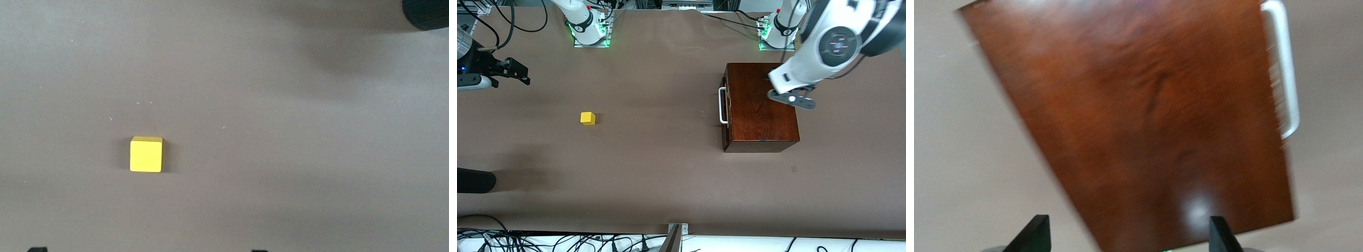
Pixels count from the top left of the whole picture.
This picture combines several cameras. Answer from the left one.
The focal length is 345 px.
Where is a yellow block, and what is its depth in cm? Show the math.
Pixel: (146, 154)
Edges: (129, 154), (164, 154)
Apparent size = 164 − 129 = 35 px
True size ≈ 5.5 cm
Distance = focal length × true size ÷ apparent size = 345 × 5.5 ÷ 35 = 54.2 cm
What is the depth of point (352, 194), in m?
0.601
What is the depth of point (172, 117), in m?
0.586
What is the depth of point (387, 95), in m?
0.572
